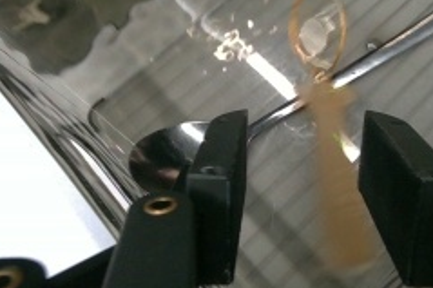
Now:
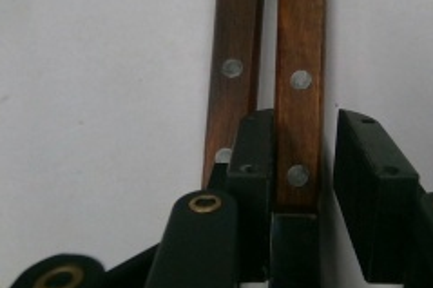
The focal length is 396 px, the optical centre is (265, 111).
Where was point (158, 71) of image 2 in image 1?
out of view
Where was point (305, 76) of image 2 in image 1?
moved
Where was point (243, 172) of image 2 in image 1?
on the gripper
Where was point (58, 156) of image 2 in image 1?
out of view
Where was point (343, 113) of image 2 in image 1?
on the gripper
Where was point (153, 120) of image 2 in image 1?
out of view
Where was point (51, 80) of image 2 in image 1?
out of view
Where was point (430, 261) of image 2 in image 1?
on the gripper
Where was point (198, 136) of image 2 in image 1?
out of view
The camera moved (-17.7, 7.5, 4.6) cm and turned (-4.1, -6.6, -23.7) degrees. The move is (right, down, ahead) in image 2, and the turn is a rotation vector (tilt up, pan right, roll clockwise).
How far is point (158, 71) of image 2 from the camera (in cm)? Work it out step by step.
Match in image 1: out of view, so can't triangulate
Estimated depth ≈ 12.8 cm
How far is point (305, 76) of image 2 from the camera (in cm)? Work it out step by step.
Match in image 1: it moved, so can't triangulate
Estimated depth ≈ 9.4 cm
